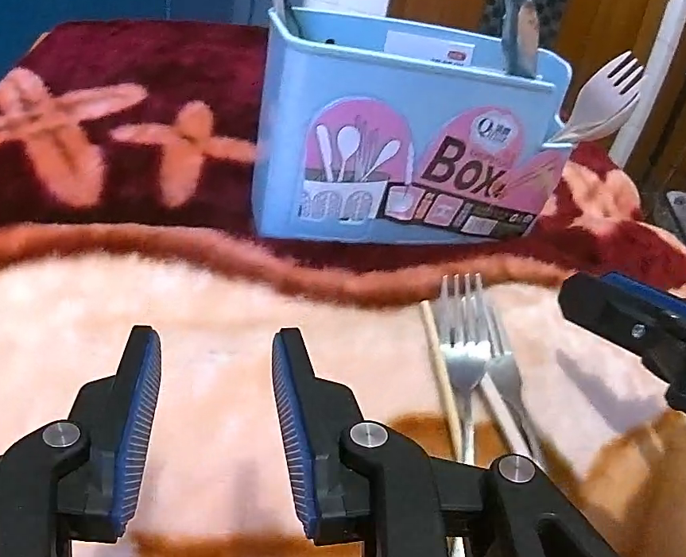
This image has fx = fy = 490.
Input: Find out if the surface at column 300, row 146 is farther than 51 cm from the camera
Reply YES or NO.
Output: NO
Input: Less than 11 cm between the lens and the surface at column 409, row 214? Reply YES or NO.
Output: NO
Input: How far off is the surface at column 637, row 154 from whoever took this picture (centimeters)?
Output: 131
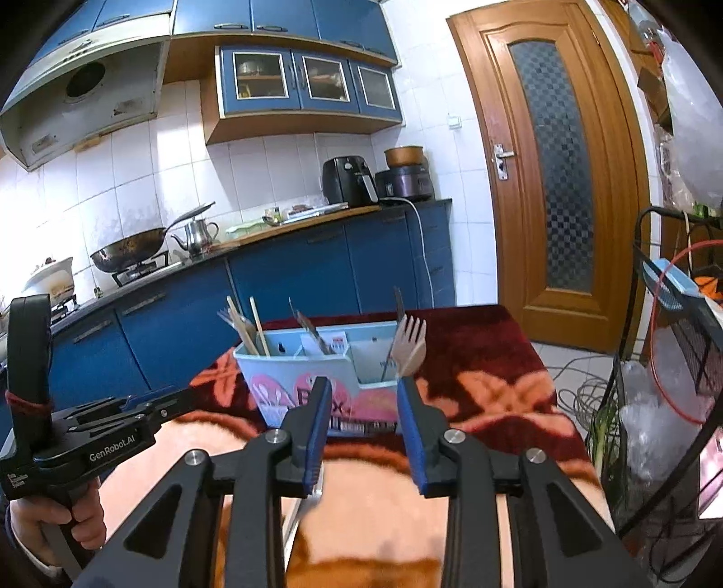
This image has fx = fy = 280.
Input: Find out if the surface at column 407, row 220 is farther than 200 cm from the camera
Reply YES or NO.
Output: NO
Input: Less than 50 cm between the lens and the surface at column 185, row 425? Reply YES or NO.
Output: YES
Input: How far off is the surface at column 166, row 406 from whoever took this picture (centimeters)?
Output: 15
